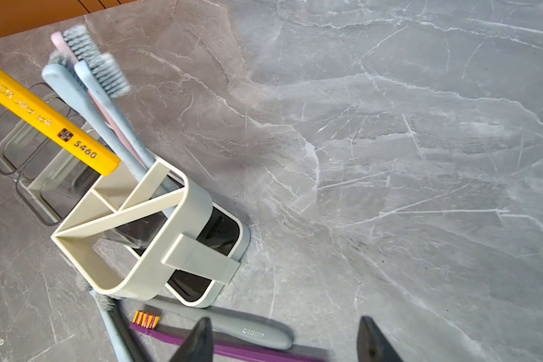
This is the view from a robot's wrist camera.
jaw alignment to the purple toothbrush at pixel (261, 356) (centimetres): left by 1.9, then down by 13.8
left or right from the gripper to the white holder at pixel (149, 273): left
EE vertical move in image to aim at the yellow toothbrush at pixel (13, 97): up
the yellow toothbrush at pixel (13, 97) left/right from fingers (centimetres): left by 13.3
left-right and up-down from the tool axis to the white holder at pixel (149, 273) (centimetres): left by 8.5, then down by 4.7
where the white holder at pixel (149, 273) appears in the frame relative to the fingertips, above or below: above
